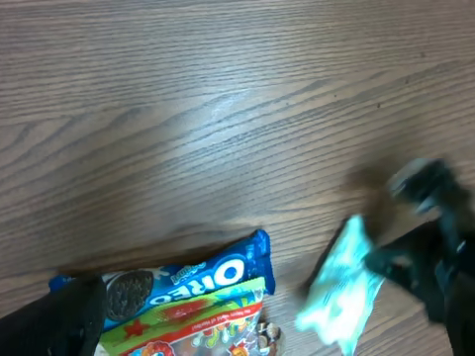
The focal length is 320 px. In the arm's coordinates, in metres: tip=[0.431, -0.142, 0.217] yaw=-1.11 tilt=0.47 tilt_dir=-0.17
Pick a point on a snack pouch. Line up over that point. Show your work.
Snack pouch: at (203, 325)
Going straight down, the gripper lands at: (203, 195)
Error right in the image ≈ -0.006 m
Error up in the image ≈ -0.101 m
Image right, in the arm's axes = (cos(yaw), sin(yaw)) = (cos(-1.11), sin(-1.11)) = (0.445, -0.896)
Image up, in the arm's axes = (-sin(yaw), cos(yaw)) = (0.896, 0.445)
Move = error right × image right + error up × image up = -0.006 × (0.445, -0.896) + (-0.101) × (0.896, 0.445) = (-0.093, -0.040) m
Target = tip + move = (0.431, -0.142) + (-0.093, -0.040) = (0.338, -0.182) m
Length of the move = √((-0.093)² + (-0.040)²) = 0.101 m
Lined up before the move (within 0.02 m)? 0.101 ≥ 0.02, so no
